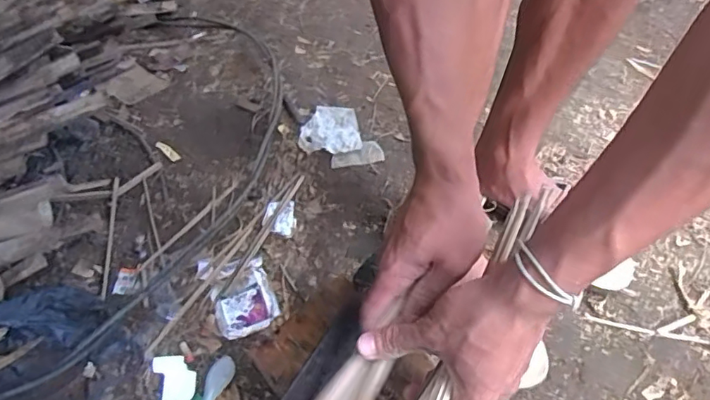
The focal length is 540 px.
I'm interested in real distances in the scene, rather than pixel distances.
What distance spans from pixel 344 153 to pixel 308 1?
51.7cm

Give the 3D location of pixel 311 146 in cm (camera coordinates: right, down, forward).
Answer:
(-7.2, -8.9, 89.8)

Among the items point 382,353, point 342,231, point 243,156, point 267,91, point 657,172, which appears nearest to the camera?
point 657,172

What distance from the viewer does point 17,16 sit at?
3.355ft

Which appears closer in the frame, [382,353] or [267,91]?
[382,353]

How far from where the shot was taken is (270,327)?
702 mm

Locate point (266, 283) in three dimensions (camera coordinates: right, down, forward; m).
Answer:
(-0.121, 0.114, 0.741)

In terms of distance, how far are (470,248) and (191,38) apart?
974 millimetres

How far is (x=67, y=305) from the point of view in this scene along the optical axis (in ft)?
2.27

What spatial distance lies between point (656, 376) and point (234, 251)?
56.0 cm

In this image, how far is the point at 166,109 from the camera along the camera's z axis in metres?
1.01

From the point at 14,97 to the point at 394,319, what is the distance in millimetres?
808

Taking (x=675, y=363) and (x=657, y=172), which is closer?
(x=657, y=172)

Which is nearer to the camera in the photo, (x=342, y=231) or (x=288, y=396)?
(x=288, y=396)

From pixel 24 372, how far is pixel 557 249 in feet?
2.16

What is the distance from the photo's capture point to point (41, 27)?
1004mm

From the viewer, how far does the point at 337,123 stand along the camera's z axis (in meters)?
0.93

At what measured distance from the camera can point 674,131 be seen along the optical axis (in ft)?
0.85

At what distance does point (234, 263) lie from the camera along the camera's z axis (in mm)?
774

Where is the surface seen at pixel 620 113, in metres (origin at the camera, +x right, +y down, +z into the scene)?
(0.453, -0.147, 0.926)

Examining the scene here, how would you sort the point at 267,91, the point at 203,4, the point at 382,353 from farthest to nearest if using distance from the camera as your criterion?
1. the point at 203,4
2. the point at 267,91
3. the point at 382,353

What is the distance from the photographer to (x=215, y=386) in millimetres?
653

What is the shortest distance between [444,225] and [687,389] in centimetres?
42.5
